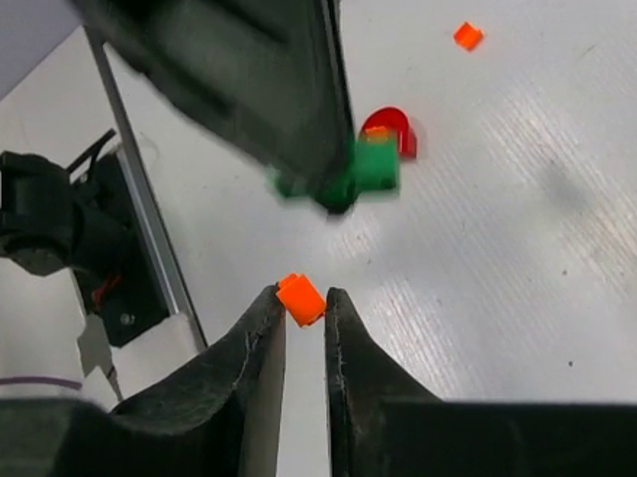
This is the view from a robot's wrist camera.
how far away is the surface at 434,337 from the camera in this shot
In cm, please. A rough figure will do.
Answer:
41 cm
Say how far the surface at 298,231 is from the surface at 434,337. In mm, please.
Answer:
147 mm
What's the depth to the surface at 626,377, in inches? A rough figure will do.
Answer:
14 in
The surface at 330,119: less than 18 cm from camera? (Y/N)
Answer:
Y
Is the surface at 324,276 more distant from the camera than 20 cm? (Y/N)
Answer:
Y
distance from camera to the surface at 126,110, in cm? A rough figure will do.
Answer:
62 cm
